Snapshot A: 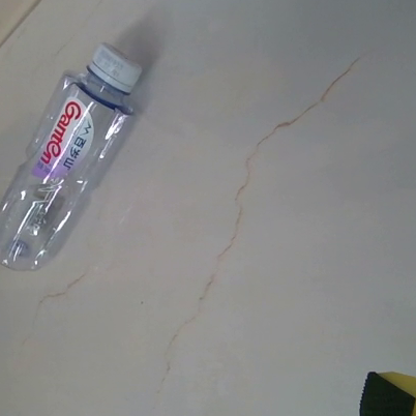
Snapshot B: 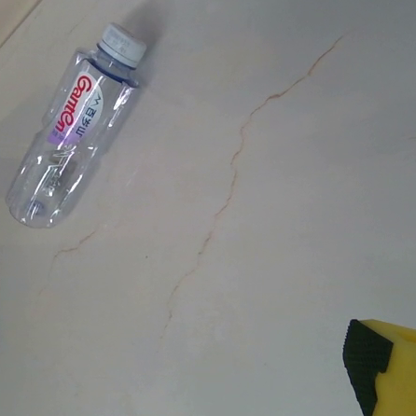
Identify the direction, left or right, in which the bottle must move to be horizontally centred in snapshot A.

Right.

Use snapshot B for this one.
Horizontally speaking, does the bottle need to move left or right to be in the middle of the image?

Right.

